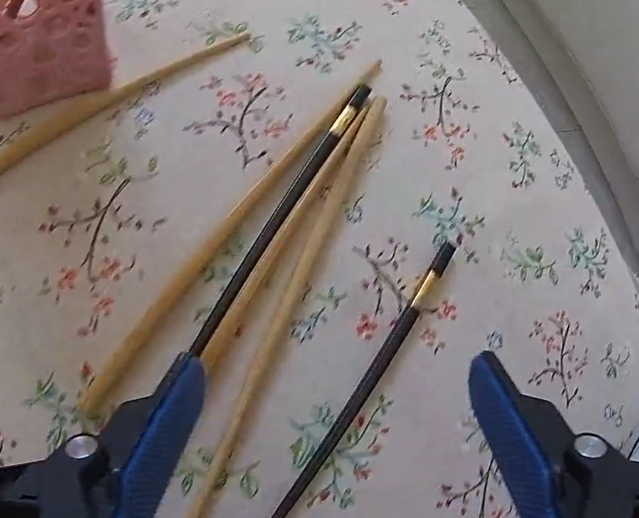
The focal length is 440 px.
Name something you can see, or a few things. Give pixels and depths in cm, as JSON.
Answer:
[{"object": "lone black chopstick", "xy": [363, 396], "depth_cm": 18.3}, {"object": "pink perforated basket", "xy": [21, 12], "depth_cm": 12.6}, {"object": "flowered tablecloth", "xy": [484, 154], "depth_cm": 24.8}]

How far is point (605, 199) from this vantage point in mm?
676

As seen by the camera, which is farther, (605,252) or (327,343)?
(605,252)

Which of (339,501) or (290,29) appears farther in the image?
(290,29)

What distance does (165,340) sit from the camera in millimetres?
170

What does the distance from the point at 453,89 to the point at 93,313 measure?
24.0cm

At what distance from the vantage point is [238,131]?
8.08 inches

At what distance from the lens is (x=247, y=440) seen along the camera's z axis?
0.549 ft

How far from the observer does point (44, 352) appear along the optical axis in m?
0.152

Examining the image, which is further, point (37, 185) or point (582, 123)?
point (582, 123)

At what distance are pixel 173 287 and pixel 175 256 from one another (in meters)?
0.015

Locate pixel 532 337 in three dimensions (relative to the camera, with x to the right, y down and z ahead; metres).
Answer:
(0.118, 0.044, 0.221)

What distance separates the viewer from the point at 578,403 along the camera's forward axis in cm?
21.8

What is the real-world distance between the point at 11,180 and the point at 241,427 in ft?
0.502

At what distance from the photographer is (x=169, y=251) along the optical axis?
18.0 cm

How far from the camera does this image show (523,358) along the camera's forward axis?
0.215 meters

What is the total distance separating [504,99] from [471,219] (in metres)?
0.106

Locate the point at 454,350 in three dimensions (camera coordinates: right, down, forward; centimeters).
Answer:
(6.6, 4.5, 20.5)
